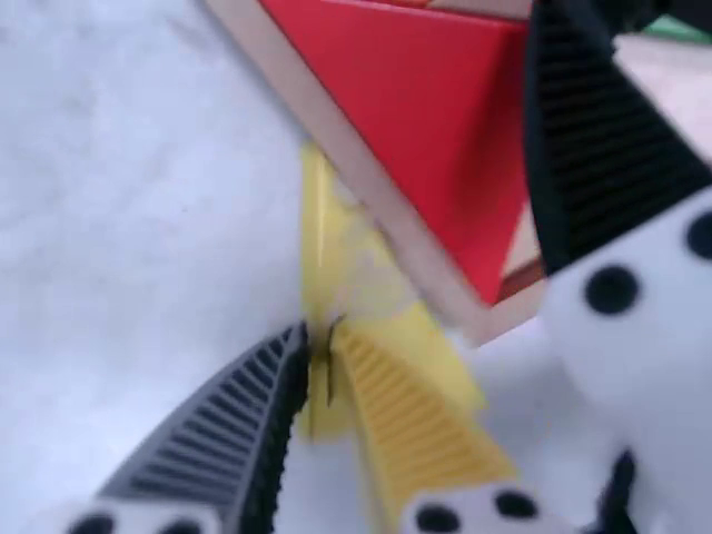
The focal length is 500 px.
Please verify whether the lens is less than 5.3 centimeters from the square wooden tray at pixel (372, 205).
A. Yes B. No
B
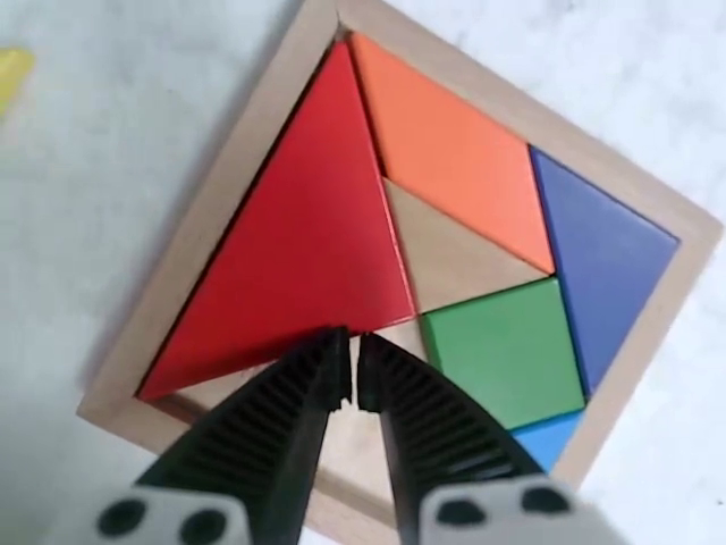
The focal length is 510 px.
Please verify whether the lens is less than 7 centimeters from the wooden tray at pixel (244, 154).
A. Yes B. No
B
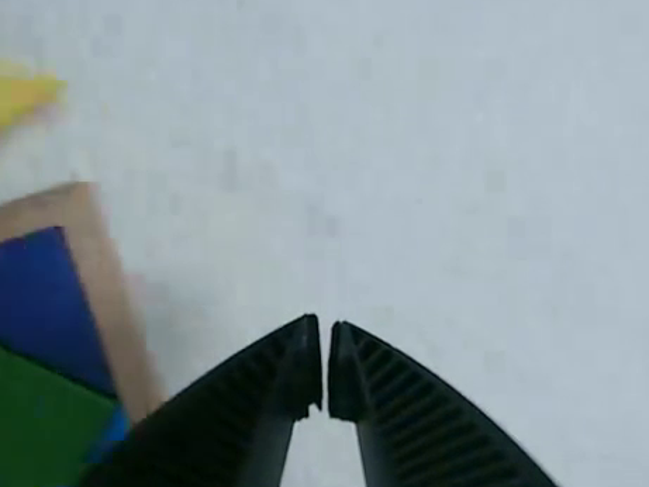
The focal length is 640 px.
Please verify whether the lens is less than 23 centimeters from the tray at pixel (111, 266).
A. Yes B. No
A
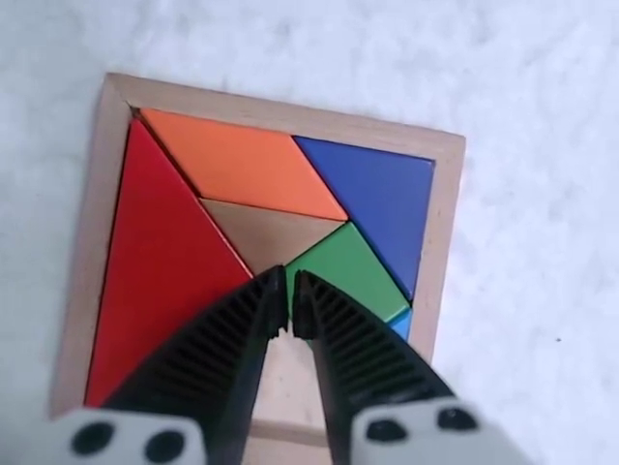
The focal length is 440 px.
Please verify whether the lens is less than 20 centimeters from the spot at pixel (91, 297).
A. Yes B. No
A
